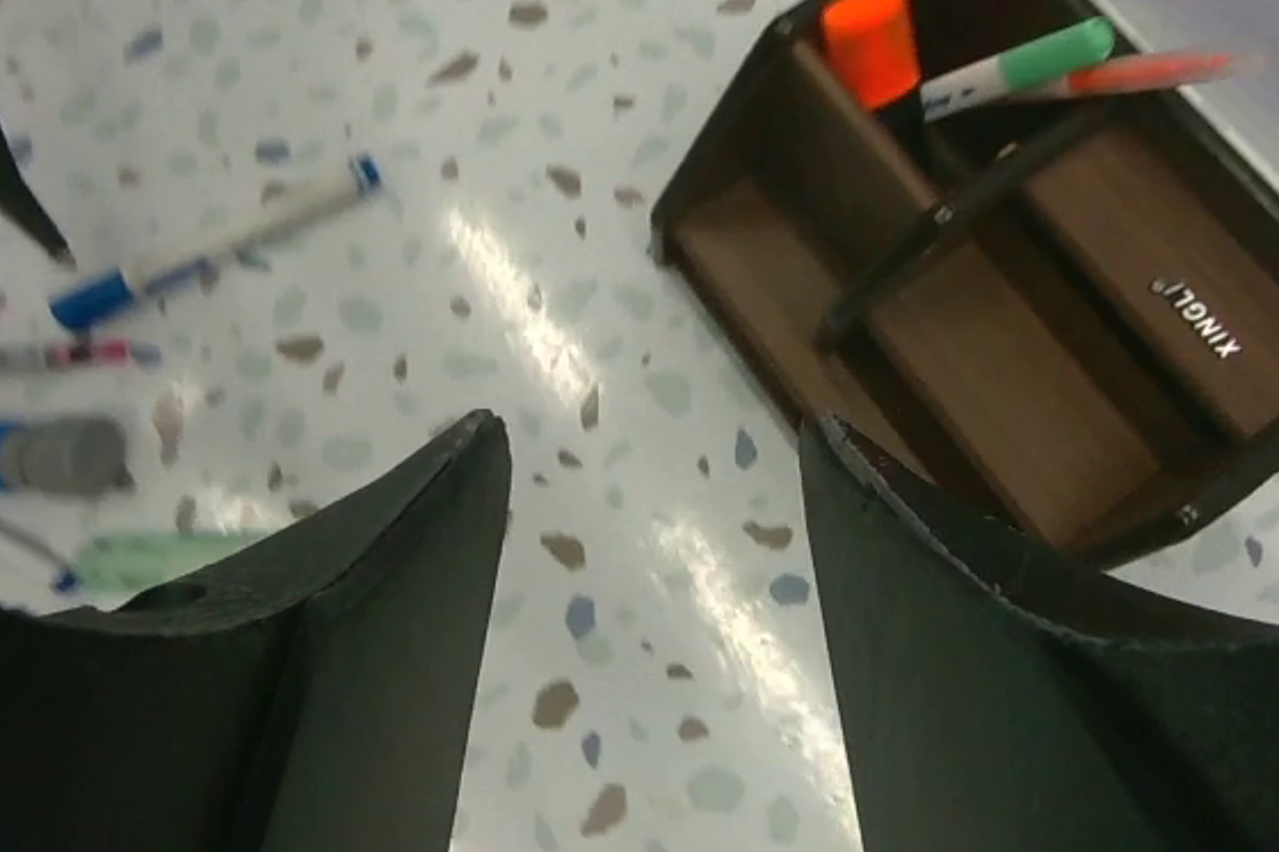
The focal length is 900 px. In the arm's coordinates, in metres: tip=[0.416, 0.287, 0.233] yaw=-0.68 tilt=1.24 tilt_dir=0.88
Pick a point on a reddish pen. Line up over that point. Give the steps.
Reddish pen: pixel (1156, 69)
Where the gripper would land: (639, 567)
Gap right in the image ~ 0.137 m
Gap up in the image ~ 0.113 m
Image right, in the arm's axes = (cos(yaw), sin(yaw)) = (cos(-0.68), sin(-0.68)) = (0.778, -0.629)
Image up, in the arm's axes = (-sin(yaw), cos(yaw)) = (0.629, 0.778)
Move = gap right * image right + gap up * image up = 0.137 * (0.778, -0.629) + 0.113 * (0.629, 0.778) = (0.178, 0.002) m
New position = tip + move = (0.416, 0.287) + (0.178, 0.002) = (0.594, 0.289) m
Distance to move = sqrt(0.178**2 + 0.002**2) = 0.178 m
Lined up before moving (within 0.02 m)? 0.178 >= 0.02, so no
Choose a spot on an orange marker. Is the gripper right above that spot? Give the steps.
Orange marker: pixel (871, 37)
Where the gripper would land: (639, 567)
Gap right in the image ~ 0.067 m
Gap up in the image ~ 0.140 m
Image right, in the arm's axes = (cos(yaw), sin(yaw)) = (cos(-0.68), sin(-0.68)) = (0.778, -0.629)
Image up, in the arm's axes = (-sin(yaw), cos(yaw)) = (0.629, 0.778)
Move = gap right * image right + gap up * image up = 0.067 * (0.778, -0.629) + 0.140 * (0.629, 0.778) = (0.140, 0.067) m
New position = tip + move = (0.416, 0.287) + (0.140, 0.067) = (0.556, 0.354) m
Distance to move = sqrt(0.140**2 + 0.067**2) = 0.155 m
Lined up (within 0.02 m)? 0.155 >= 0.02, so no
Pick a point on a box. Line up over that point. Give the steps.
Box: pixel (985, 332)
Where the gripper would land: (639, 567)
Gap right in the image ~ 0.111 m
Gap up in the image ~ 0.065 m
Image right, in the arm's axes = (cos(yaw), sin(yaw)) = (cos(-0.68), sin(-0.68)) = (0.778, -0.629)
Image up, in the arm's axes = (-sin(yaw), cos(yaw)) = (0.629, 0.778)
Move = gap right * image right + gap up * image up = 0.111 * (0.778, -0.629) + 0.065 * (0.629, 0.778) = (0.127, -0.019) m
New position = tip + move = (0.416, 0.287) + (0.127, -0.019) = (0.543, 0.268) m
Distance to move = sqrt(0.127**2 + (-0.019)**2) = 0.128 m
Lined up before moving (within 0.02 m)? 0.128 >= 0.02, so no
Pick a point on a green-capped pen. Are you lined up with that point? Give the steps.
Green-capped pen: pixel (1022, 67)
Where the gripper would land: (639, 567)
Gap right in the image ~ 0.112 m
Gap up in the image ~ 0.130 m
Image right, in the arm's axes = (cos(yaw), sin(yaw)) = (cos(-0.68), sin(-0.68)) = (0.778, -0.629)
Image up, in the arm's axes = (-sin(yaw), cos(yaw)) = (0.629, 0.778)
Move = gap right * image right + gap up * image up = 0.112 * (0.778, -0.629) + 0.130 * (0.629, 0.778) = (0.169, 0.031) m
New position = tip + move = (0.416, 0.287) + (0.169, 0.031) = (0.585, 0.318) m
Distance to move = sqrt(0.169**2 + 0.031**2) = 0.172 m
Lined up (within 0.02 m)? 0.172 >= 0.02, so no
